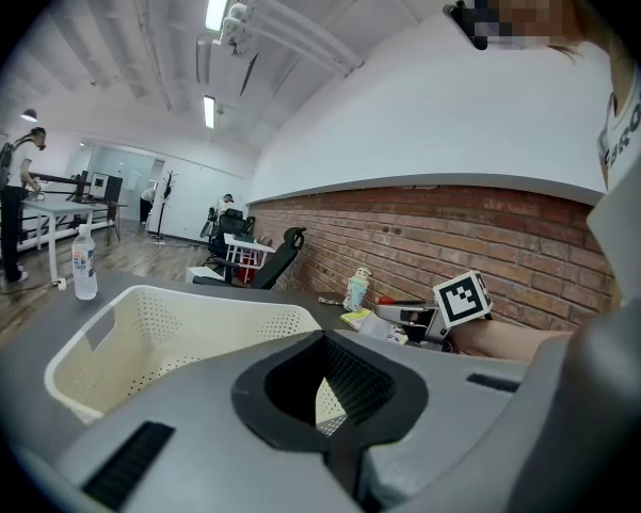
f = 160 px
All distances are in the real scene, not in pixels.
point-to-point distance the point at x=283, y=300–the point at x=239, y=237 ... 1.60 meters
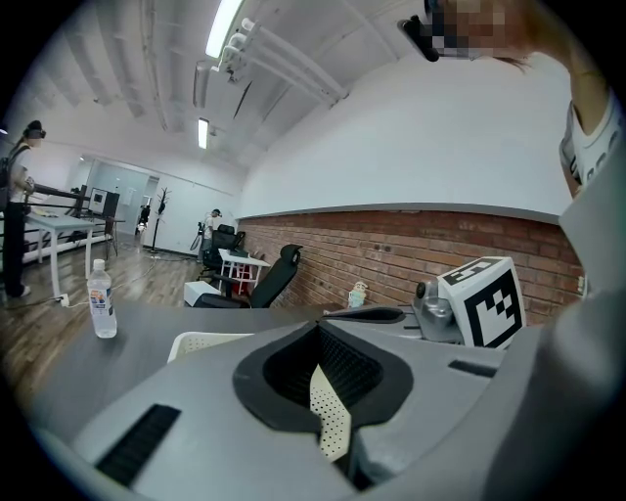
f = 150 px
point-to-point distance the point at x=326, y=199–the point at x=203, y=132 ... 3.26 meters
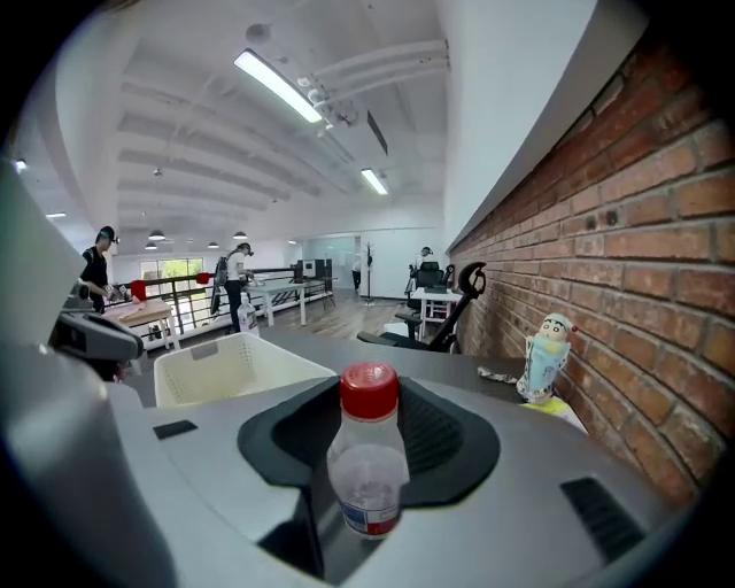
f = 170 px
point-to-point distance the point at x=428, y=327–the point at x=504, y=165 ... 2.69 meters
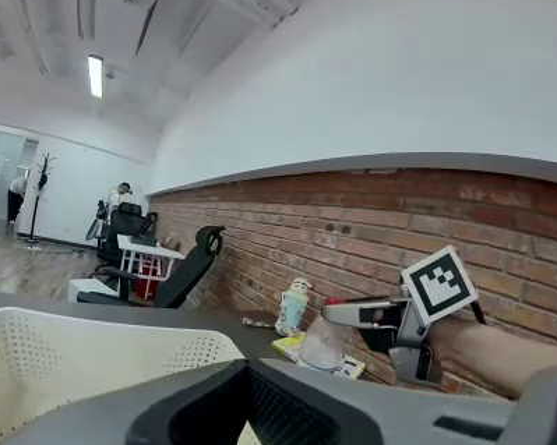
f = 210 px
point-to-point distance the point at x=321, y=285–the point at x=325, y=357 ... 0.55 meters
